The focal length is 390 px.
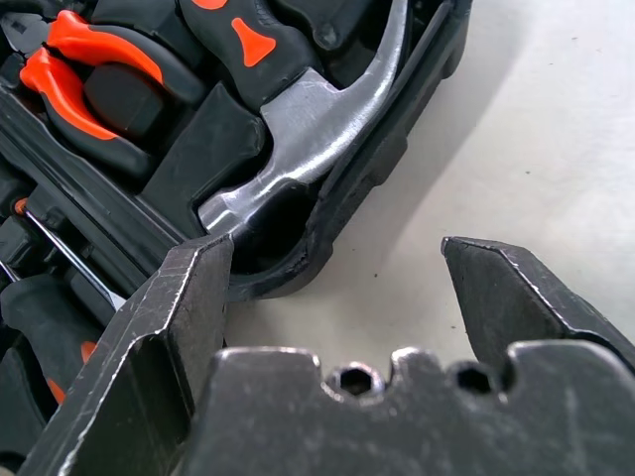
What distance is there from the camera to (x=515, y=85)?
0.125m

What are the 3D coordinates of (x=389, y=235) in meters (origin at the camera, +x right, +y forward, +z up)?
(0.025, 0.128, 0.000)

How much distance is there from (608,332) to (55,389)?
0.156m

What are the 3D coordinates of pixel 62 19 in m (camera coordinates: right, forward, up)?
(-0.109, 0.171, 0.094)

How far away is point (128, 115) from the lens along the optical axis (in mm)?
151

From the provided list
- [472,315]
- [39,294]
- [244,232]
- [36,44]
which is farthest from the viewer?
[36,44]

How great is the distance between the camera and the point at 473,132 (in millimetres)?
126

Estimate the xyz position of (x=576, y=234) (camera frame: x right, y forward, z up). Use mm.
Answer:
(75, 112, 0)

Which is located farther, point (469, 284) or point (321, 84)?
point (321, 84)

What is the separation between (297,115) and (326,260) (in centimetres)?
4.6

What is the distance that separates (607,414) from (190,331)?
6.0 centimetres

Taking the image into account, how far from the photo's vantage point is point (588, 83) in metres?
0.119

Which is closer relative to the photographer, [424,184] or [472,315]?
[472,315]

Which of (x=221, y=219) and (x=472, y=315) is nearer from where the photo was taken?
(x=472, y=315)

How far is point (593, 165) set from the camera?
114 mm

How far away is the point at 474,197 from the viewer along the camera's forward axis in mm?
122

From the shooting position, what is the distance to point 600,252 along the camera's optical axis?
0.109 meters

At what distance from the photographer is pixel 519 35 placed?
0.420 feet

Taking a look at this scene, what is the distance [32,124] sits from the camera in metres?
0.173

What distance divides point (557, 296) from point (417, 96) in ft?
0.215

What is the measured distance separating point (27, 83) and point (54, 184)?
55mm

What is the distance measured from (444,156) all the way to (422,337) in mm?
58

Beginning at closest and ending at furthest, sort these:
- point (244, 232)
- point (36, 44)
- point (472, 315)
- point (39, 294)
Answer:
point (472, 315)
point (244, 232)
point (39, 294)
point (36, 44)
